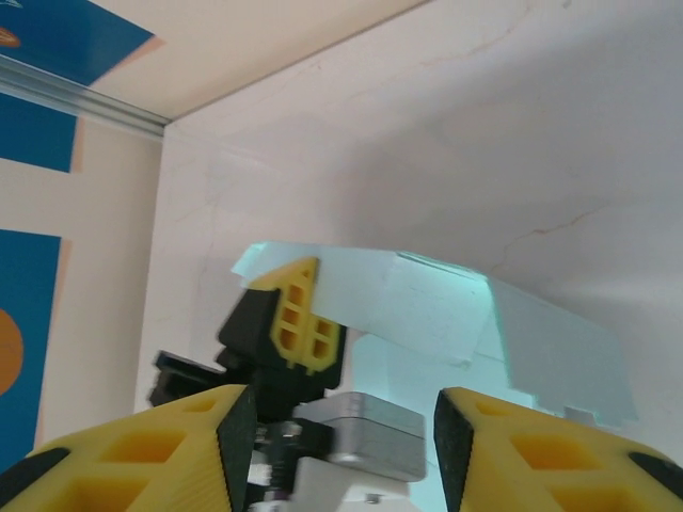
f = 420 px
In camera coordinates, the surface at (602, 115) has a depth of 289 mm.
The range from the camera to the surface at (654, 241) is 261 mm.
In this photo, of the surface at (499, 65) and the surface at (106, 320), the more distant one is the surface at (106, 320).
